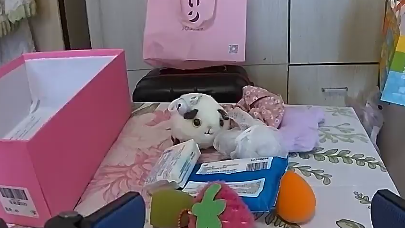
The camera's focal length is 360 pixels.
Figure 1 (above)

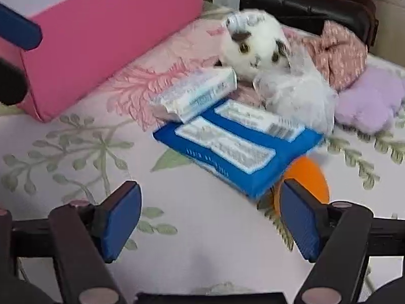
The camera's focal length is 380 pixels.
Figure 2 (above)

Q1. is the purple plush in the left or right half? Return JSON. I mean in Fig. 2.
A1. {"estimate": "right"}

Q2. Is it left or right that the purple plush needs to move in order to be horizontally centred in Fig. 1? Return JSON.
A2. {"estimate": "left"}

